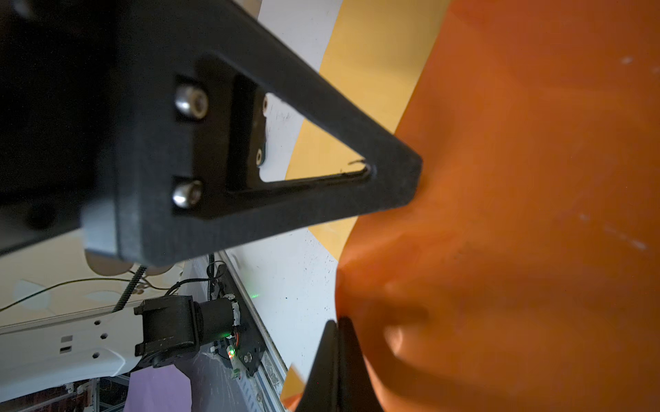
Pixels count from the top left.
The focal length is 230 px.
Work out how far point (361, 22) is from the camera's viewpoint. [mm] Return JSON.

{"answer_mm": 265}

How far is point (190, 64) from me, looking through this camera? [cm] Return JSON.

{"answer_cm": 5.3}

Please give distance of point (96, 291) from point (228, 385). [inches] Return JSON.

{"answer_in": 16.1}

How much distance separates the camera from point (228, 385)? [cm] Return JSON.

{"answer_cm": 42.5}

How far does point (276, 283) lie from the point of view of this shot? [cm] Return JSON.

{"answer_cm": 35.5}

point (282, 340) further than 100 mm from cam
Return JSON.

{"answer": true}

